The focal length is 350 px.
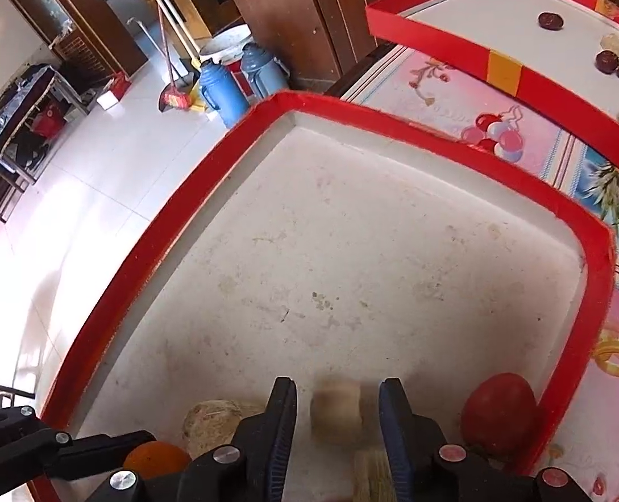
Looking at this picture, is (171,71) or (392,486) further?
(171,71)

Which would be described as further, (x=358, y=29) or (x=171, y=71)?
(x=171, y=71)

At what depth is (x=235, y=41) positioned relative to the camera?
1434 millimetres

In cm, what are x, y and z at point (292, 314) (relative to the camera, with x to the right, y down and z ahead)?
(-0.8, 3.0, 16.2)

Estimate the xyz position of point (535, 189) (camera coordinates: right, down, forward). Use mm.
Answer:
(102, -31, 134)

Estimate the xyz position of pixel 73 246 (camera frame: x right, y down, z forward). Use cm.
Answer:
(-134.1, -7.1, 166.6)

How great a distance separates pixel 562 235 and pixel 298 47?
1.466 m

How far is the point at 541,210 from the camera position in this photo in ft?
0.457

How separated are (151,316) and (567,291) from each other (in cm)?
22.0

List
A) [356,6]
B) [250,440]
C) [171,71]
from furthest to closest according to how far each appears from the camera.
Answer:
[171,71] > [356,6] > [250,440]

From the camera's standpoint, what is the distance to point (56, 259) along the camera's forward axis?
169.6 centimetres

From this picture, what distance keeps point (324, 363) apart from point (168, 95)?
2219mm

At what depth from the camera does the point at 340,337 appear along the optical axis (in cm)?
15.1

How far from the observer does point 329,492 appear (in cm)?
12.0

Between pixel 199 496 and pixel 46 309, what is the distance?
6.787 feet

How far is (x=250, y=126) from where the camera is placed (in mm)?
199

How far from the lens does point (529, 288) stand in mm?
137

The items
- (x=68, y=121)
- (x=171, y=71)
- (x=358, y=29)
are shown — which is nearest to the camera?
(x=358, y=29)

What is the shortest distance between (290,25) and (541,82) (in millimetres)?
1341

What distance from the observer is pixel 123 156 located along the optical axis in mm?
1911

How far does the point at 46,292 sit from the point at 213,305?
80.90 inches

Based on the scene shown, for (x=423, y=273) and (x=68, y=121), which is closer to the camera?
(x=423, y=273)

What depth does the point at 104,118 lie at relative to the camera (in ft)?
8.052
